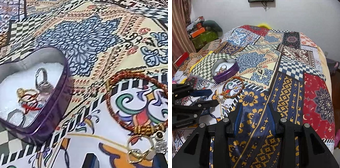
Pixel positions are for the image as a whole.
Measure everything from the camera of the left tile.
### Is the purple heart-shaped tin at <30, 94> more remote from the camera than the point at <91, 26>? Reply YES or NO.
NO

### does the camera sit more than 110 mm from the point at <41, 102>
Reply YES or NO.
YES

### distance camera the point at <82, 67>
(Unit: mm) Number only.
228

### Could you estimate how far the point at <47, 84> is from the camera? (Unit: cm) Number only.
18.7

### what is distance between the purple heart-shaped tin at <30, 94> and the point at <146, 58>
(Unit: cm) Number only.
12.3

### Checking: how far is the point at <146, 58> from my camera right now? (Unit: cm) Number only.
18.7

